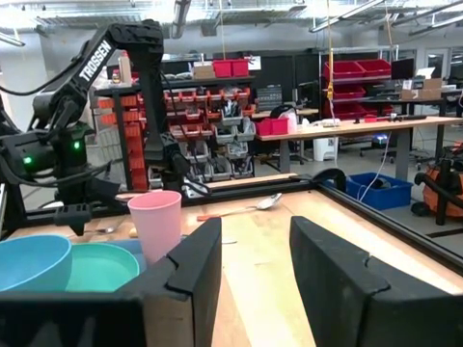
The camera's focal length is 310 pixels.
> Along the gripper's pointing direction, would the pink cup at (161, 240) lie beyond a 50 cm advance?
No.
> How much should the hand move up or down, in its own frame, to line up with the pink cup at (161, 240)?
20.0 cm down.
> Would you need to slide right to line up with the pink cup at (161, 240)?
No.
